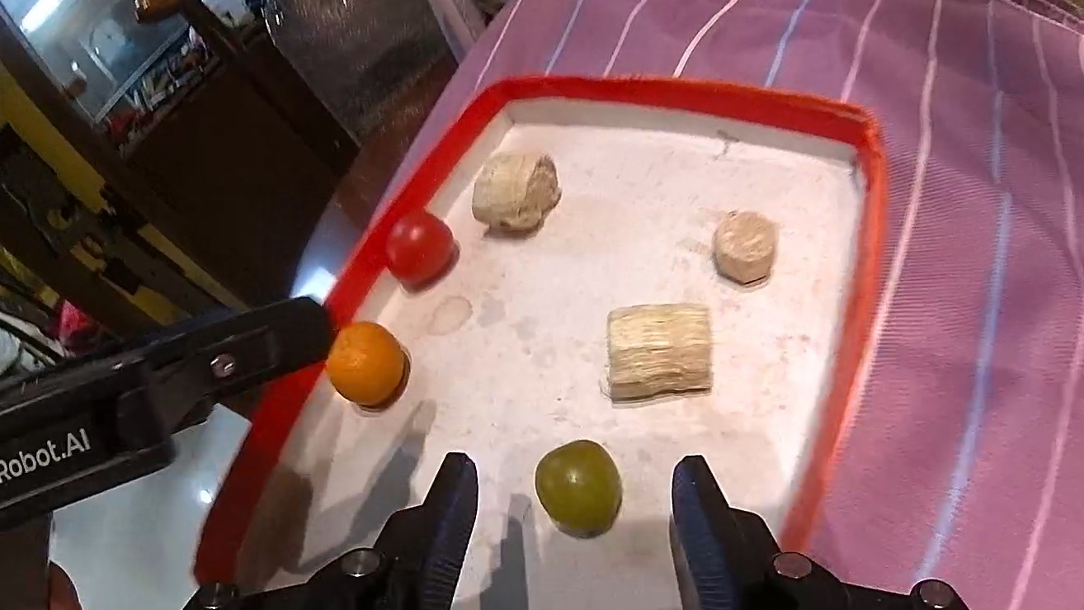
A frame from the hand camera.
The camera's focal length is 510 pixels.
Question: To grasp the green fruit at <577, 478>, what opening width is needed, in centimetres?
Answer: 2.5

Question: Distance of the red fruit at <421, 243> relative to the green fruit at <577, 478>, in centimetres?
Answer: 12.9

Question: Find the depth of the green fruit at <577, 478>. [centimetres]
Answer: 14.2

